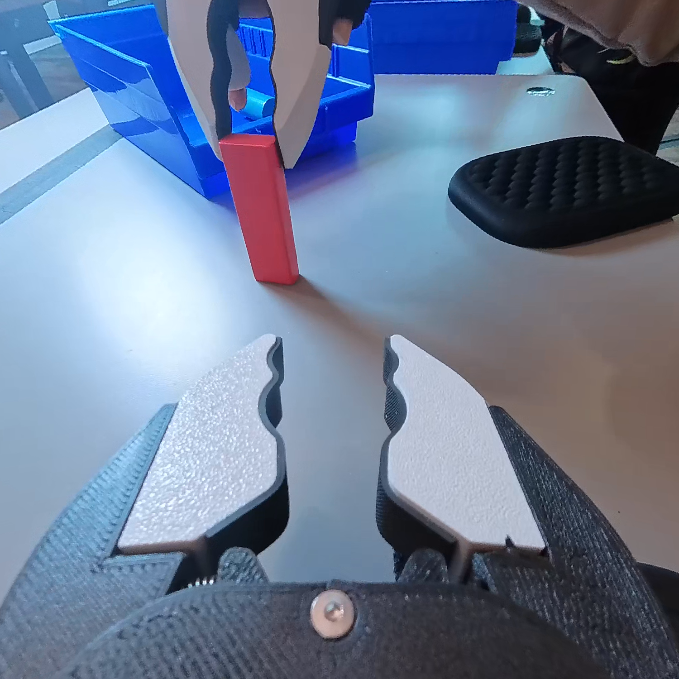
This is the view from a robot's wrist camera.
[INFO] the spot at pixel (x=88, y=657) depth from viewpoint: 0.042 m
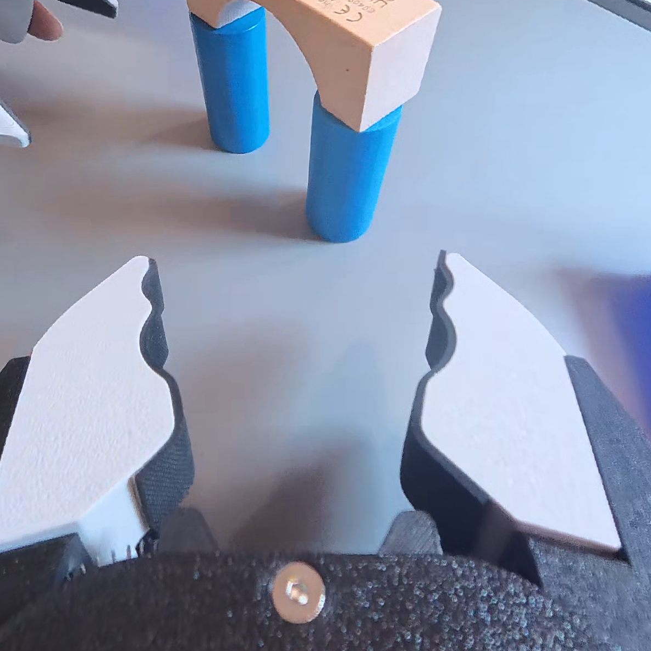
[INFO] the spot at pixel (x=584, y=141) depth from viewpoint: 0.227 m
